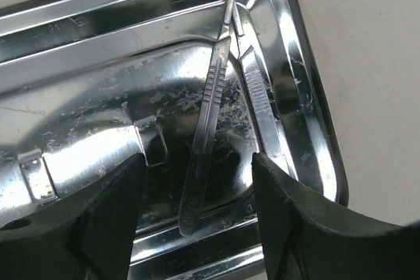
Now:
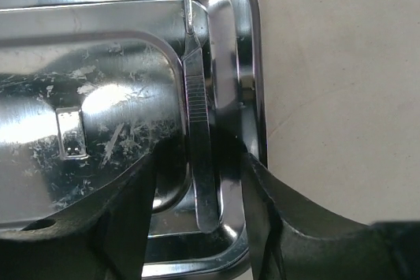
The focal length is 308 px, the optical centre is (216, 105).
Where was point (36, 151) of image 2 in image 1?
hidden
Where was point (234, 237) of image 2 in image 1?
hidden
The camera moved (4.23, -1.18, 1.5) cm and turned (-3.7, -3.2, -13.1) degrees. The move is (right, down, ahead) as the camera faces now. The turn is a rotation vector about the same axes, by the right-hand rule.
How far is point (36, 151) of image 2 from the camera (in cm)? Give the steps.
In image 1: hidden, so can't triangulate
Estimated depth ≈ 14.7 cm
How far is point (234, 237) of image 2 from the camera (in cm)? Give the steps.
In image 1: hidden, so can't triangulate
Estimated depth ≈ 15.7 cm
